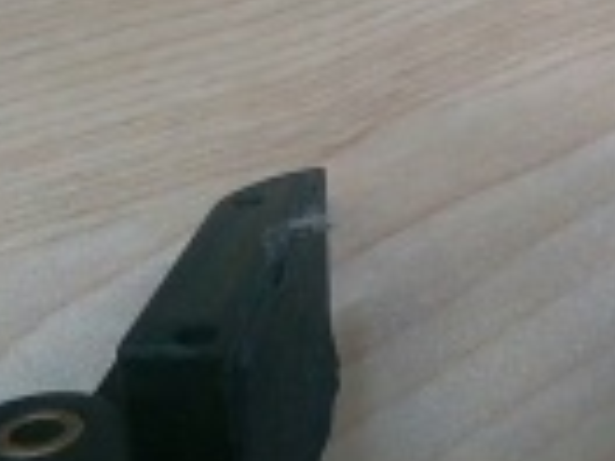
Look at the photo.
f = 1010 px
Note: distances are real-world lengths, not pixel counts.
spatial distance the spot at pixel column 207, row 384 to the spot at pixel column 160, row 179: 58 millimetres
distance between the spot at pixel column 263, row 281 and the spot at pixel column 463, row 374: 37 millimetres
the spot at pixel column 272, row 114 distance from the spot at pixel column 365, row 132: 12 millimetres
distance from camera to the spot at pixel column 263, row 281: 78 millimetres
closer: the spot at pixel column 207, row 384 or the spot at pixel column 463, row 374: the spot at pixel column 207, row 384
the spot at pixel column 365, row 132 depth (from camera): 123 millimetres
